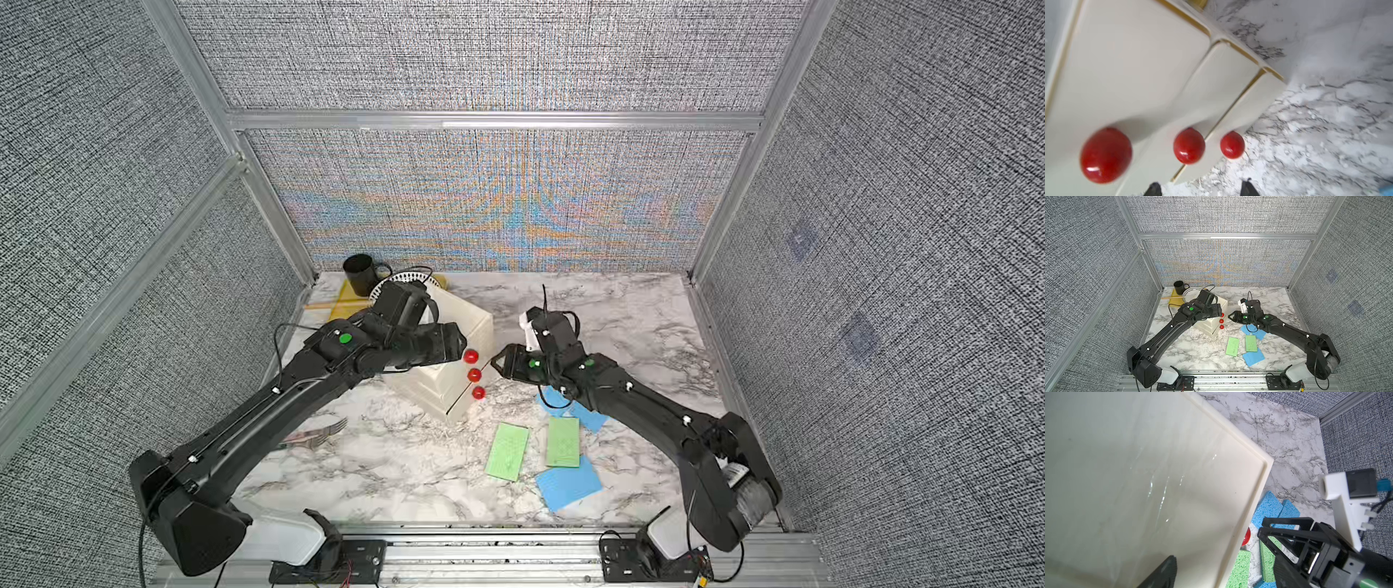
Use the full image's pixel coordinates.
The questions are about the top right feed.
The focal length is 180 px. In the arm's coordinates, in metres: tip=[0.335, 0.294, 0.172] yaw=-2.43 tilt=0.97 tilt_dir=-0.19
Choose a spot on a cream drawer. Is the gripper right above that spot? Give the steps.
Cream drawer: pixel (1132, 55)
Where the gripper would land: (1291, 165)
Error right in the image ~ -0.012 m
Error up in the image ~ 0.066 m
Image right, in the arm's axes = (cos(yaw), sin(yaw)) = (cos(-2.43), sin(-2.43)) = (-0.757, -0.653)
Image up, in the arm's axes = (-sin(yaw), cos(yaw)) = (0.653, -0.757)
Move = error right * image right + error up * image up = -0.012 * (-0.757, -0.653) + 0.066 * (0.653, -0.757) = (0.052, -0.042) m
New position = tip + move = (0.335, 0.294) + (0.052, -0.042) = (0.387, 0.252) m
Distance to move = sqrt(0.052**2 + (-0.042)**2) = 0.067 m
Lined up (within 0.02 m)? 0.067 >= 0.02, so no
